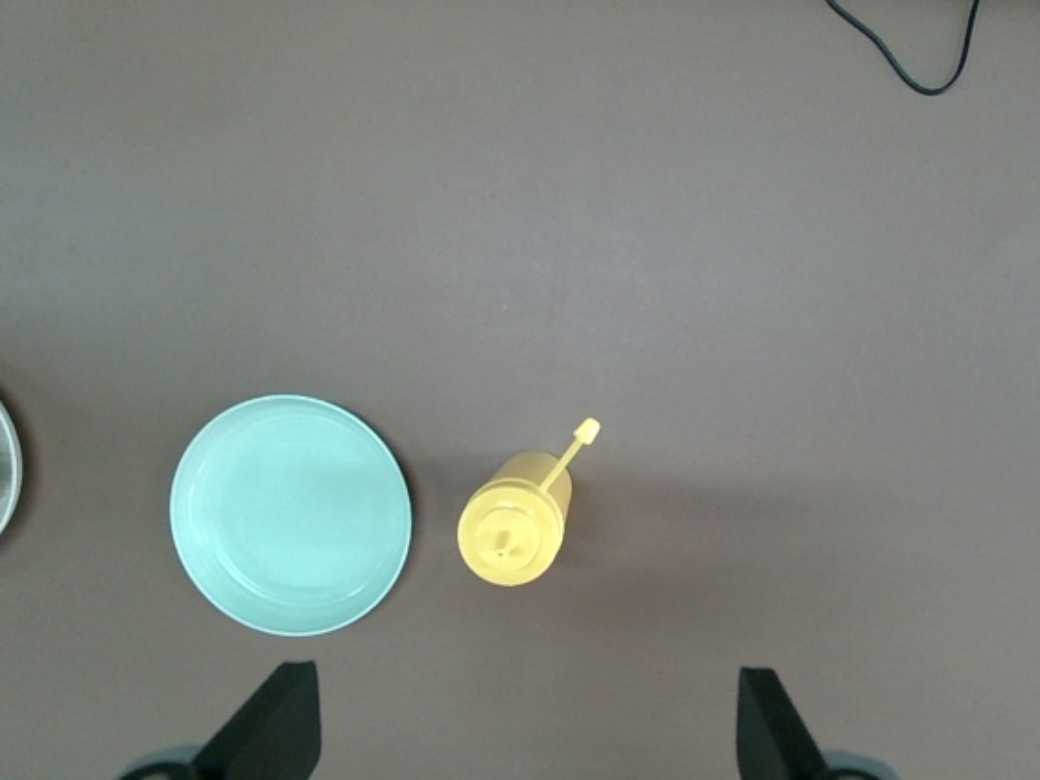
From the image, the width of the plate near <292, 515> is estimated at 195 millimeters.
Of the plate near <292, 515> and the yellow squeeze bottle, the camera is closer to the yellow squeeze bottle.
